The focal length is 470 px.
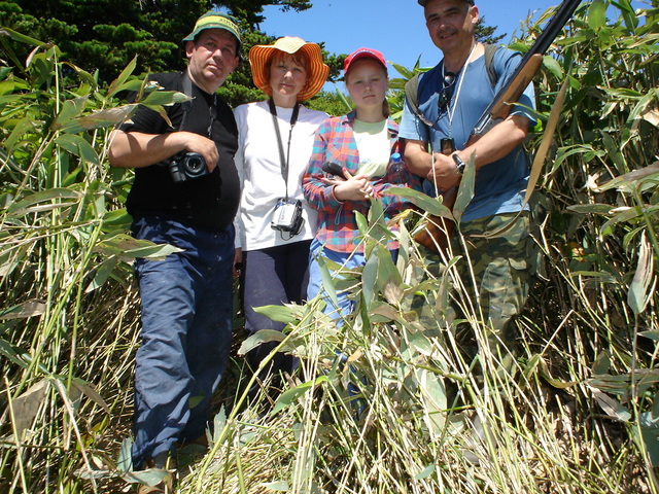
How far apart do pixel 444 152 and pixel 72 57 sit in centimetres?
1031

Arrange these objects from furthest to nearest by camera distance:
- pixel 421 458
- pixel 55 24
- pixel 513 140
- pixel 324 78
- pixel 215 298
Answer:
pixel 55 24 > pixel 324 78 > pixel 215 298 > pixel 513 140 > pixel 421 458

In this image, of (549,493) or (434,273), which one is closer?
(549,493)

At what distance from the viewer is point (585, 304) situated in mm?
1433

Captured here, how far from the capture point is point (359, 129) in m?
2.04

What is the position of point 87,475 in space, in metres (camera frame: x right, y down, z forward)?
(-0.53, 0.50, 1.03)

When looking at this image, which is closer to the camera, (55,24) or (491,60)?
(491,60)

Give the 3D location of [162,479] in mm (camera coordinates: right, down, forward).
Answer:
(-378, 525, 1070)

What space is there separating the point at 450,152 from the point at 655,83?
65 centimetres

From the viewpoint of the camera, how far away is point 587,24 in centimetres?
152

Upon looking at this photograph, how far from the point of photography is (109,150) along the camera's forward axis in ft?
5.23

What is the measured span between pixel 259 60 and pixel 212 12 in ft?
0.98

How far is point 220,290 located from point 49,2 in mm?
10632

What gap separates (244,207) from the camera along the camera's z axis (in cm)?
206

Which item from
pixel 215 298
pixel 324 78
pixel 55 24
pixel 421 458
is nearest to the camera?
pixel 421 458

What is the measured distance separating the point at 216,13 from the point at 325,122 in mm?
627

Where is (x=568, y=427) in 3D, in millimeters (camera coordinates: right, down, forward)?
(756, 570, 1494)

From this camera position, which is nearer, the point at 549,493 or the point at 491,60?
the point at 549,493

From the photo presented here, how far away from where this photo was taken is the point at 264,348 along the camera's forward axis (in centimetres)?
199

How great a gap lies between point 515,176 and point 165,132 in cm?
127

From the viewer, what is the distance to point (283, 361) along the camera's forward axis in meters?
2.05

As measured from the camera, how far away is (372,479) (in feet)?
3.61

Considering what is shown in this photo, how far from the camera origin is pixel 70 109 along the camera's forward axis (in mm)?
1188
